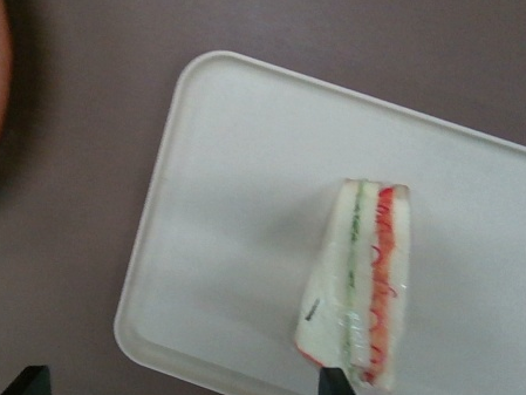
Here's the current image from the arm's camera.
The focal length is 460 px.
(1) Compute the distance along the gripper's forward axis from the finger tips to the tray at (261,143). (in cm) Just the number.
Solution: 19.1
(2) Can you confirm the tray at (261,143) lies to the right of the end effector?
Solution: Yes
